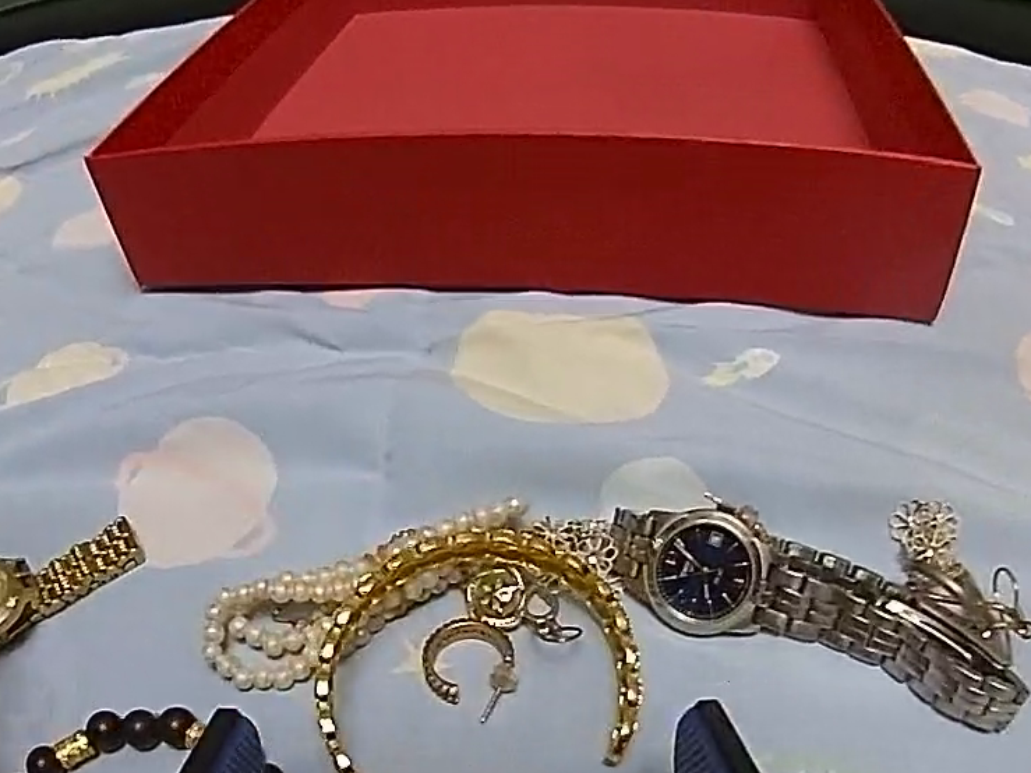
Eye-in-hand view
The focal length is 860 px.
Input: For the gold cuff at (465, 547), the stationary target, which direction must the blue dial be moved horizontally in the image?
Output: left
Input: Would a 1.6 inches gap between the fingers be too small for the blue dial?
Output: no
